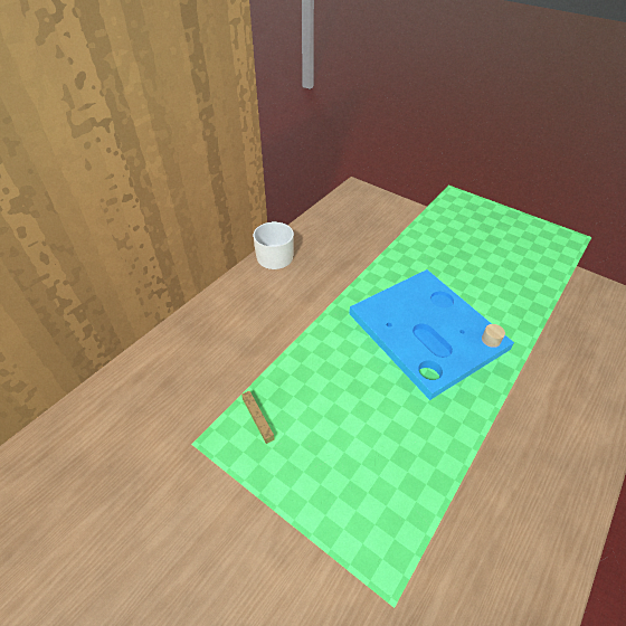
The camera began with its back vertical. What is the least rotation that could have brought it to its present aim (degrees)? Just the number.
48
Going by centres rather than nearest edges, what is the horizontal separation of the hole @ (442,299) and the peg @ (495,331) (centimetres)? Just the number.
8
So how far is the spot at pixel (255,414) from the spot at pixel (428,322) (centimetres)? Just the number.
24
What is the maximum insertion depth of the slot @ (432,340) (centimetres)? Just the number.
1
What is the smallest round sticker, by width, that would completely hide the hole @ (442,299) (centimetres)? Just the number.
3
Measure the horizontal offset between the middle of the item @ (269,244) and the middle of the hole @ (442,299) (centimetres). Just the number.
25
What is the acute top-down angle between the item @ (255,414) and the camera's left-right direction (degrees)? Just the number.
61
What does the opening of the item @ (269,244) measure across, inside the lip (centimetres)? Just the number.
5
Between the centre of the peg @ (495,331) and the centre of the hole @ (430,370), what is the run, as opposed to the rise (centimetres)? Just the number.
9
